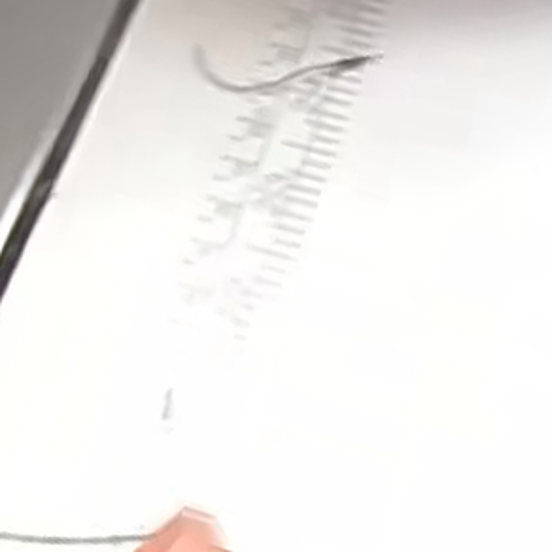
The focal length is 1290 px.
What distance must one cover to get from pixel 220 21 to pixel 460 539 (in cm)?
12.3

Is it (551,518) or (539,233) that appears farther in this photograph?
(539,233)

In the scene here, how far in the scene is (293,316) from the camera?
25.6cm

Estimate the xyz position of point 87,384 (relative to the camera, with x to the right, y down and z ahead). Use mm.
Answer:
(-36, 21, 250)

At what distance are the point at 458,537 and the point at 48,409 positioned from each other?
0.080 m

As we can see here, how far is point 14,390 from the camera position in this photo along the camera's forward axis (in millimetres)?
251

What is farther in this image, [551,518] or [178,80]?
[178,80]

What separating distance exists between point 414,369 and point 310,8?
86 mm

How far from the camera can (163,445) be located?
0.803ft

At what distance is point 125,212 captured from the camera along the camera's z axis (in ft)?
0.865

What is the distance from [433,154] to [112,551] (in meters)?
0.104

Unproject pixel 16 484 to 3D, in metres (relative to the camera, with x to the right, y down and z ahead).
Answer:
(-0.048, 0.038, 0.242)

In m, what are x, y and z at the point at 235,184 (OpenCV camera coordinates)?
(-0.008, -0.019, 0.267)

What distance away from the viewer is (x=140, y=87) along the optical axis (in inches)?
10.93

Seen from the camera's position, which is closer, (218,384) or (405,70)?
(218,384)

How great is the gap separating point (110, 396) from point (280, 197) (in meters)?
0.053

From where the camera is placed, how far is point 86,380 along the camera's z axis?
0.822 ft

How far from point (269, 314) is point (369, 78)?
0.194 feet

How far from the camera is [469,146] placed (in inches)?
10.81

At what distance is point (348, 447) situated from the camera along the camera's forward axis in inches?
9.70

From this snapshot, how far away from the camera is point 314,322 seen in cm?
25.6
